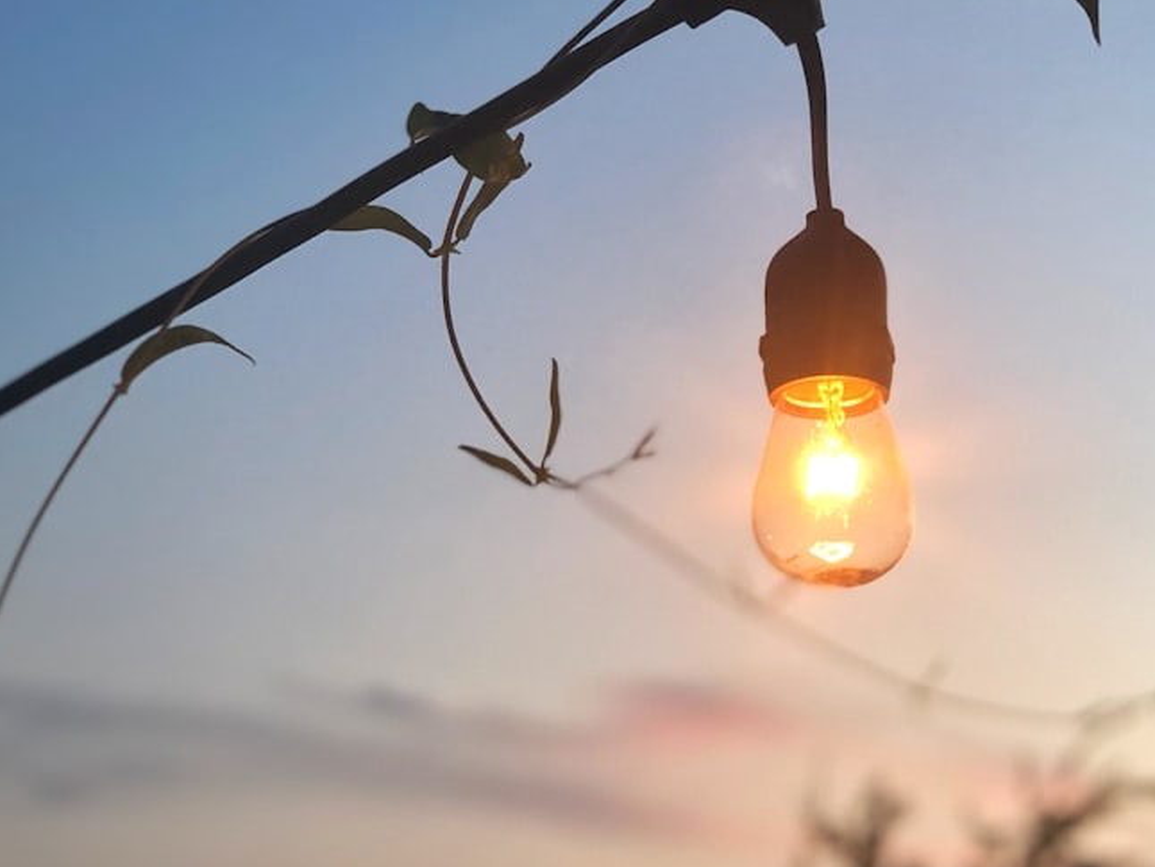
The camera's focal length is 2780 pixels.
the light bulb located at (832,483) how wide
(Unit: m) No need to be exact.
About 0.05 meters, judging by the image.
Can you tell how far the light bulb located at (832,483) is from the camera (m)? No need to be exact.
Depth: 0.86 meters.
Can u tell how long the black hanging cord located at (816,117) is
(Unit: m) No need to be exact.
It's 0.05 meters long.
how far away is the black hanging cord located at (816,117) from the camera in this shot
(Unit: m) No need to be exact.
It's about 0.75 meters away.
